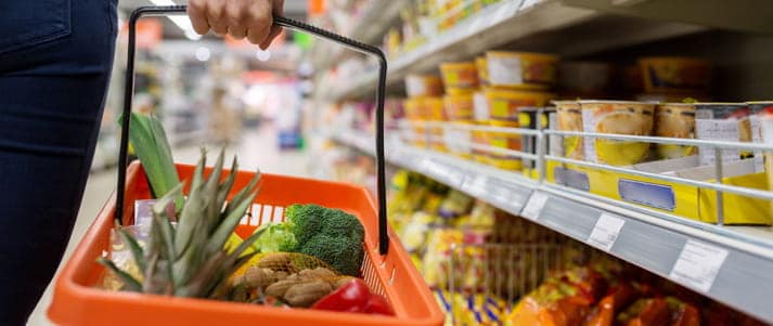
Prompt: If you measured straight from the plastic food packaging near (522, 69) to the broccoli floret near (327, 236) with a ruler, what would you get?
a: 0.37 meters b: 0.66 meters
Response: b

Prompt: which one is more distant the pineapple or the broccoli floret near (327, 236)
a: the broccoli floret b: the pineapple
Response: a

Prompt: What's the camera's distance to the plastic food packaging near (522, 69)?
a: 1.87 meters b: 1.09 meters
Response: a

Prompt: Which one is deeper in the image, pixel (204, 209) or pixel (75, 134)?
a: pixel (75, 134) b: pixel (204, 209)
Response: a

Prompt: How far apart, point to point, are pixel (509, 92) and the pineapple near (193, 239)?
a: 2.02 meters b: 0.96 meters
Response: b

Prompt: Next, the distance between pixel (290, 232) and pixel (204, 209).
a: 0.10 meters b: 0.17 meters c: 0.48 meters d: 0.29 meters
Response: d

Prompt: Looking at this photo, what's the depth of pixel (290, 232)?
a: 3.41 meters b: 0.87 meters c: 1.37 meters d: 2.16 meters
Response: c

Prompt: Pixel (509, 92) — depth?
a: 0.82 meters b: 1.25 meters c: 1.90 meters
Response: c

